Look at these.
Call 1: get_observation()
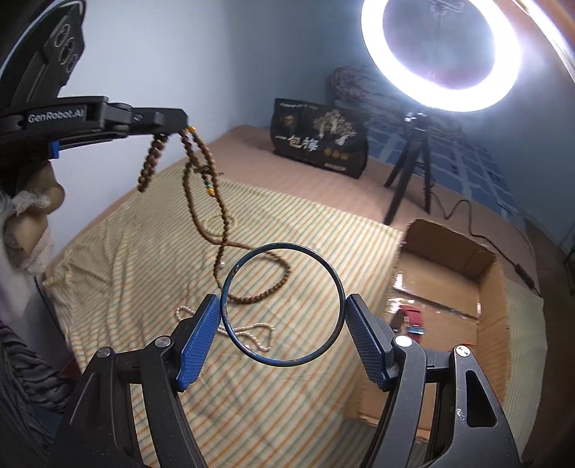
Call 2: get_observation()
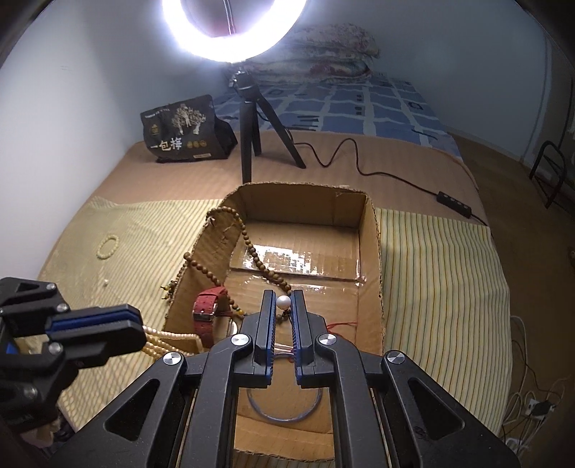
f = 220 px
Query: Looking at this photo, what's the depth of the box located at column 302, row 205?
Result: It's roughly 270 millimetres from the lens.
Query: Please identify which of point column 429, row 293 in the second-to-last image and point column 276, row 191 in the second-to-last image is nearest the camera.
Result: Going with point column 429, row 293 in the second-to-last image.
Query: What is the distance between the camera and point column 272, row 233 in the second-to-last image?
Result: The depth is 342 millimetres.
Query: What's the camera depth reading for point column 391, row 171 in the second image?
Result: 356 millimetres, roughly.
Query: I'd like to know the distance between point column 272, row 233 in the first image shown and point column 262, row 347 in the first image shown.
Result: Looks like 177 millimetres.
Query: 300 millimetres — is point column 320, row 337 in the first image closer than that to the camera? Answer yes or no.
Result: yes
